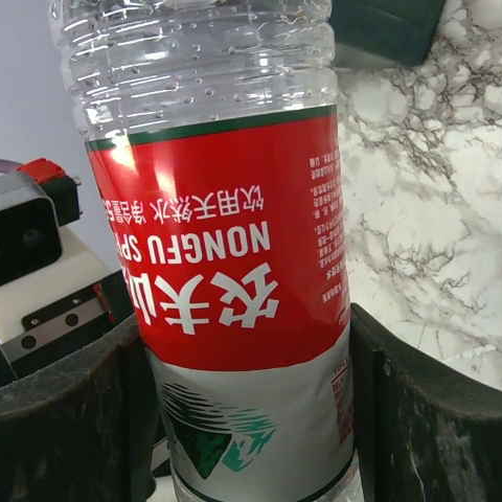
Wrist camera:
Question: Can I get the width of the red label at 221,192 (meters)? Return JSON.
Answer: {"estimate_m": 0.051}

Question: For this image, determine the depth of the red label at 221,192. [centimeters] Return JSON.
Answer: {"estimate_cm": 8.7}

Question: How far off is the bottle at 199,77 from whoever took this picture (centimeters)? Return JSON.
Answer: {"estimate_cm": 8.4}

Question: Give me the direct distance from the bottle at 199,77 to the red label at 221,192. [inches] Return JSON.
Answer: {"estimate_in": 0.8}

